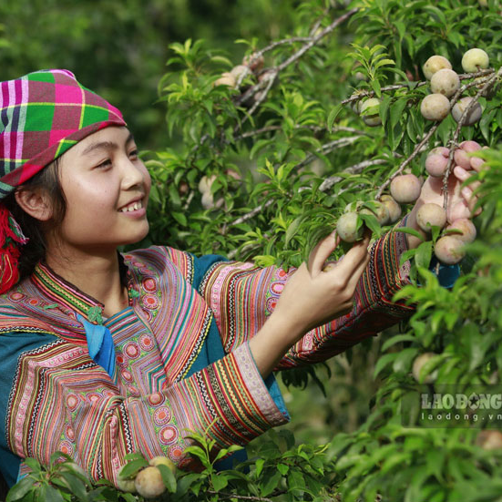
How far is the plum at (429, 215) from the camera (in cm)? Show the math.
Endpoints: (415, 216), (446, 216)
Actual size ≈ 4.4 cm
Size in pixels = 446 - 415 = 31 px
Focal length ≈ 2340 px
Distance from the camera = focal length * actual size / size in pixels = 2340 * 4.4 / 31 = 332.1 cm
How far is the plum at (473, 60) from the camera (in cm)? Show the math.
Endpoints: (461, 60), (489, 60)
Actual size ≈ 4.2 cm
Size in pixels = 489 - 461 = 28 px
Distance from the camera = focal length * actual size / size in pixels = 2340 * 4.2 / 28 = 351.0 cm
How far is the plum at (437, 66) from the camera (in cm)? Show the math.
Endpoints: (423, 72), (449, 61)
Actual size ≈ 4.3 cm
Size in pixels = sqrt((449 - 423)^2 + (72 - 61)^2) = 28 px
Distance from the camera = focal length * actual size / size in pixels = 2340 * 4.3 / 28 = 359.4 cm
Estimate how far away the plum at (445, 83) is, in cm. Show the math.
Endpoints: (429, 83), (460, 83)
Actual size ≈ 4.5 cm
Size in pixels = 460 - 429 = 31 px
Distance from the camera = focal length * actual size / size in pixels = 2340 * 4.5 / 31 = 339.7 cm
